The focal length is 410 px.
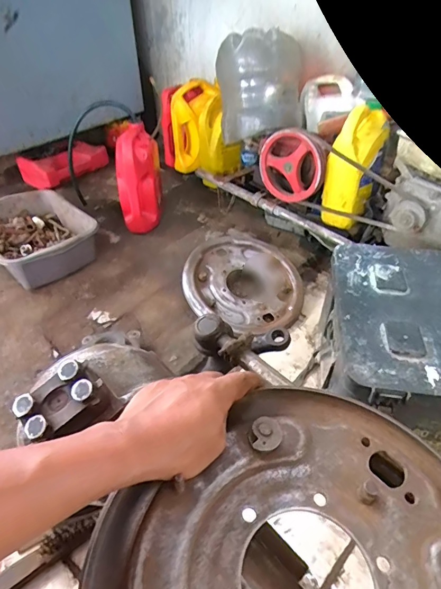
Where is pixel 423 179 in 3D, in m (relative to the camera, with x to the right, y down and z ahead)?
(0.446, -0.251, 0.889)

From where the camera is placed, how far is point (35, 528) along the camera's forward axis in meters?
0.247

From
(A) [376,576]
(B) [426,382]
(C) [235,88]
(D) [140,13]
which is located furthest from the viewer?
(D) [140,13]

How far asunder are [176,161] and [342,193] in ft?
1.960

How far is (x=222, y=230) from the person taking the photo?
118.6cm

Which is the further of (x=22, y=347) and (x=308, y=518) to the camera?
(x=22, y=347)

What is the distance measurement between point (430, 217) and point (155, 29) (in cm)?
92.5

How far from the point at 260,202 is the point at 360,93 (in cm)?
34.7

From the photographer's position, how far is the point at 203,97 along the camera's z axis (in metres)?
1.175

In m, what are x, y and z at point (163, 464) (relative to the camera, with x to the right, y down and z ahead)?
(-0.041, 0.122, 0.292)

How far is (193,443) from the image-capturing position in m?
0.303

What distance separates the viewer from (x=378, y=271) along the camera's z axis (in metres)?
0.743

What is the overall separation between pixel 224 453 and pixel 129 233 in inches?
35.66

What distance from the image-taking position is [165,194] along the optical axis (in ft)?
4.316

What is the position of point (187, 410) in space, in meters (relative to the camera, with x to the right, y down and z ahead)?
(-0.025, 0.089, 0.311)

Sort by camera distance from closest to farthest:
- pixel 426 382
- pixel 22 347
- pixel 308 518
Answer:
pixel 426 382 < pixel 308 518 < pixel 22 347

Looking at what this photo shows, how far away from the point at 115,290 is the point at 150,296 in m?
0.096

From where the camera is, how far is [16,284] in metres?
1.025

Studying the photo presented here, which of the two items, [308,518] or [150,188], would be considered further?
[150,188]

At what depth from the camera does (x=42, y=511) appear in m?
0.247

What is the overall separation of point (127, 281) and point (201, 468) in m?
0.776

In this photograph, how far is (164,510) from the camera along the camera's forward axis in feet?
0.996

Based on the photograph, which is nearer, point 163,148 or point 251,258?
point 251,258
